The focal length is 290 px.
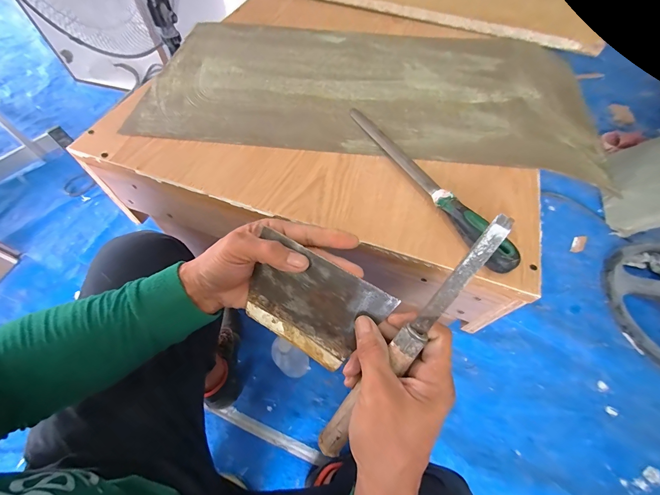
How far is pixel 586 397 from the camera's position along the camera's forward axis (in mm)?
840

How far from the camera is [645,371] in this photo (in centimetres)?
86.1

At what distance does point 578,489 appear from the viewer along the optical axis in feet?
2.354

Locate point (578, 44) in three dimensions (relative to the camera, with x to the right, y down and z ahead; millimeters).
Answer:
(464, -379, 550)

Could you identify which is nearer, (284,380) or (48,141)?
(284,380)

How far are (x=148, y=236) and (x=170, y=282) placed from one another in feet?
0.621

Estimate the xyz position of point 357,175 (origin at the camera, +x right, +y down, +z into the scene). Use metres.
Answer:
(0.036, -0.093, 0.381)

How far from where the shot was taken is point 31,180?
117.8 centimetres

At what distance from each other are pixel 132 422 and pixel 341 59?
2.162 feet

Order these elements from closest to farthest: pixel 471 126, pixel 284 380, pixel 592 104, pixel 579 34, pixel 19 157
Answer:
pixel 471 126, pixel 579 34, pixel 284 380, pixel 19 157, pixel 592 104

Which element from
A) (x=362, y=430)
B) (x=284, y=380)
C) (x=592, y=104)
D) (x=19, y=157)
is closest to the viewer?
(x=362, y=430)

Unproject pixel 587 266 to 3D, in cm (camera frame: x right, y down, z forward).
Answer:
(91.1, 6.9, 104.1)

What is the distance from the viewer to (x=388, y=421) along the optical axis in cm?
22.5

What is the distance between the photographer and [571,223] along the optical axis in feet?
3.720

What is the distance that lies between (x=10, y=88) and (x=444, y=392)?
236.0 cm

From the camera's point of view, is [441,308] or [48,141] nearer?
[441,308]

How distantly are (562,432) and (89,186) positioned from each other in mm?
1793

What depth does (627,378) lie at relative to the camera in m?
0.857

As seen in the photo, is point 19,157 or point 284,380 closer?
point 284,380

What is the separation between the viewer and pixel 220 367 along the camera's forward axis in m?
0.709

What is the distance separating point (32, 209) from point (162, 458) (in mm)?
1221

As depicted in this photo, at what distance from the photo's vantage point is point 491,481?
69.6 centimetres

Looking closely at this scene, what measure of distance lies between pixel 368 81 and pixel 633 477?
1.133 m
